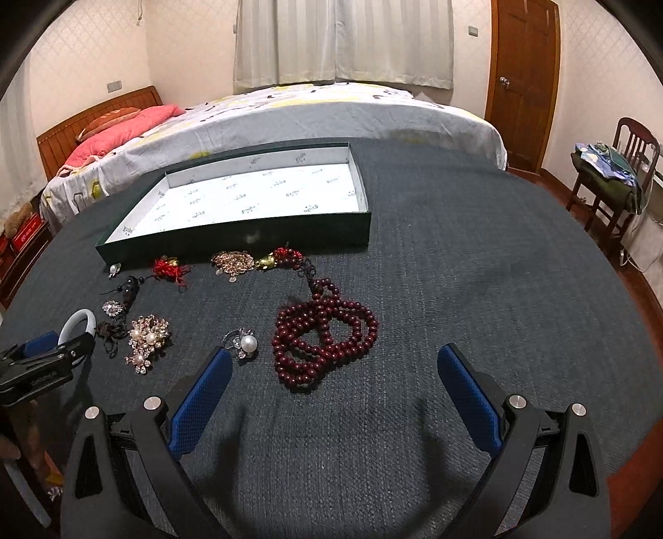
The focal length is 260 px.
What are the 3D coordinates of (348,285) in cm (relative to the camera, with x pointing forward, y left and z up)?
(19.7, -1.1, -0.6)

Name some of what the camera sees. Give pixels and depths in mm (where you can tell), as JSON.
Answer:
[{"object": "bangle", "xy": [76, 321]}, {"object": "dark red bead necklace", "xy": [327, 331]}, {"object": "pearl ring", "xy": [245, 344]}, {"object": "tray", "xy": [232, 245], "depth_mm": 223}, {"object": "bed", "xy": [311, 111], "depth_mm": 525}, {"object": "chair", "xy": [603, 184]}]

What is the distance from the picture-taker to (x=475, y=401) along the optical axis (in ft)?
0.237

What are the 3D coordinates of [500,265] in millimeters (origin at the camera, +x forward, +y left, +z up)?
(206, -159, 12)

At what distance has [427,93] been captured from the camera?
1513 mm

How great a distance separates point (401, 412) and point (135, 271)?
0.958ft

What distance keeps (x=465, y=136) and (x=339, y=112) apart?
33.1 centimetres

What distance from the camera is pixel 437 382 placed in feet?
0.453

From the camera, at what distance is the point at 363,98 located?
1.932ft

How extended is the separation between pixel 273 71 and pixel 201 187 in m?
1.795

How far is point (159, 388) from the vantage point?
0.445ft

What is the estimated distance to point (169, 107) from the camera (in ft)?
3.750

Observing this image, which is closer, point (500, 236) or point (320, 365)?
point (320, 365)

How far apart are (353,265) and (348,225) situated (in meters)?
0.036

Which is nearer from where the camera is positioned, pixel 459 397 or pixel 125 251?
pixel 459 397

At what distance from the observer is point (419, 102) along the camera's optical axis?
59.2cm

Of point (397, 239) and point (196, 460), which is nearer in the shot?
point (196, 460)

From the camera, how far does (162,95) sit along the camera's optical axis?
143.8 cm
